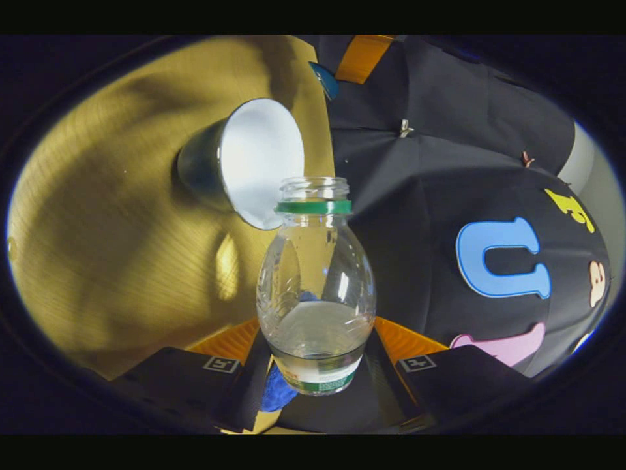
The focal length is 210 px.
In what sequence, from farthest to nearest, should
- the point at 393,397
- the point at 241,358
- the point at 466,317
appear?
1. the point at 466,317
2. the point at 241,358
3. the point at 393,397

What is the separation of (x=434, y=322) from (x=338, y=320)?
52.3 centimetres

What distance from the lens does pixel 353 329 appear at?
0.10 m

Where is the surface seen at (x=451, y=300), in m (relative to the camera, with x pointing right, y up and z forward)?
(0.377, -0.189, 0.467)

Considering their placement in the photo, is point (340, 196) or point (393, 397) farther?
point (340, 196)

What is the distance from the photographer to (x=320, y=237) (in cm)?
9.4

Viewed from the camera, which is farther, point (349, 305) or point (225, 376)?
point (349, 305)

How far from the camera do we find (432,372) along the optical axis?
5.9cm

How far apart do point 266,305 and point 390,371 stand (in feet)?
0.23

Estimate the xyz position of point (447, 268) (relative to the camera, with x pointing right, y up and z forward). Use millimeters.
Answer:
(375, -95, 506)

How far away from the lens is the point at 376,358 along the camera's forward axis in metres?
0.09

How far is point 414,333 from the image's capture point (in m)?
0.10

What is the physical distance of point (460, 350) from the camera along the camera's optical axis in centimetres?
7.0

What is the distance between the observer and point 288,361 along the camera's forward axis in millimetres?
97

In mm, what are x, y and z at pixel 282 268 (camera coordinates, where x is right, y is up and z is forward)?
(-14, -17, 94)

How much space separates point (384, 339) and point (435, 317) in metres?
0.50

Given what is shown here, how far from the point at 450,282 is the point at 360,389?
0.40m

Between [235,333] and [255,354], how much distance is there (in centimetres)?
2.5

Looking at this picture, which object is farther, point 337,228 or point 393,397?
point 337,228

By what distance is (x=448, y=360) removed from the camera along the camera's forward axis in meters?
0.07

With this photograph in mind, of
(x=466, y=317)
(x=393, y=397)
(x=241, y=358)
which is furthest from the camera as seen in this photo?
(x=466, y=317)

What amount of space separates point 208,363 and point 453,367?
106mm

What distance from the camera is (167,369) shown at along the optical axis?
5.5 cm
